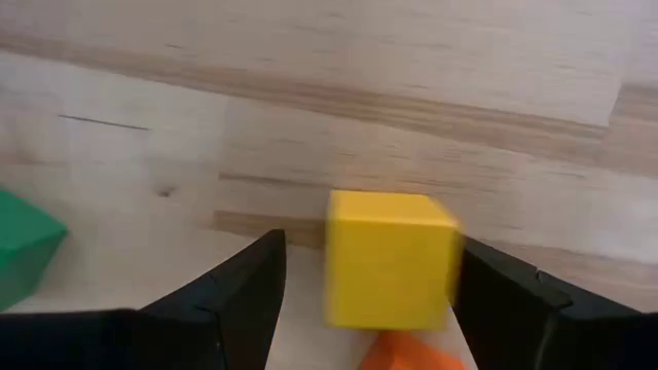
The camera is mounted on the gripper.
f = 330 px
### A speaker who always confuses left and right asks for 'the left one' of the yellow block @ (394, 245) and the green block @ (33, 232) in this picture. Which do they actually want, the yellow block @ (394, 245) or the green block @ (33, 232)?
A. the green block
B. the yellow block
B.

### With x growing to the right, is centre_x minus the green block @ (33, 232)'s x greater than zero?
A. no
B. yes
B.

